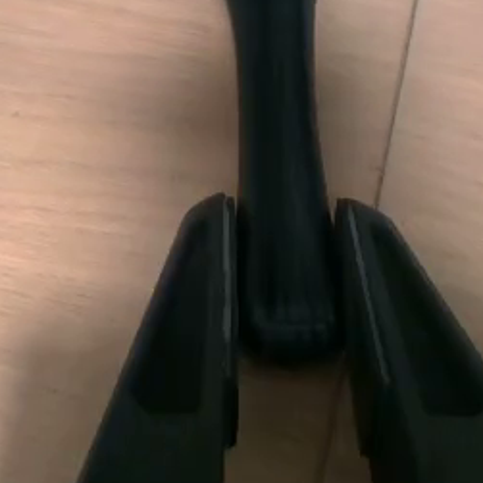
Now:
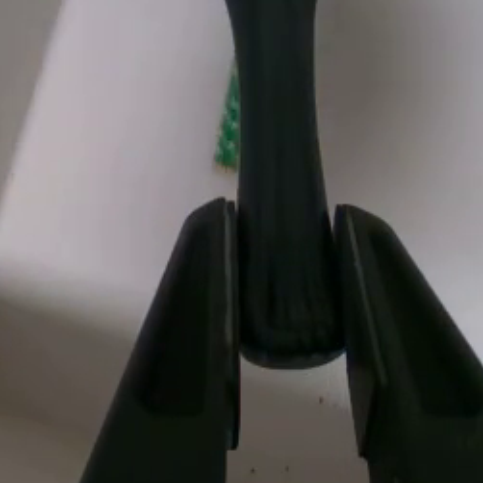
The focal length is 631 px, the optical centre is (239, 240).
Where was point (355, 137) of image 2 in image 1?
out of view
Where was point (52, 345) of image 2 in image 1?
out of view
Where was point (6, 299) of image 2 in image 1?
out of view
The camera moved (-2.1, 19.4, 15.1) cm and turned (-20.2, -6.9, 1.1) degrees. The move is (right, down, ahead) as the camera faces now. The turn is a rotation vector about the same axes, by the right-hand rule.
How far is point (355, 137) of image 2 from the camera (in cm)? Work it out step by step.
In image 1: out of view, so can't triangulate
Depth: about 33.2 cm
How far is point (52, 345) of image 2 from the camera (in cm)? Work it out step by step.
In image 1: out of view, so can't triangulate
Depth: about 36.3 cm
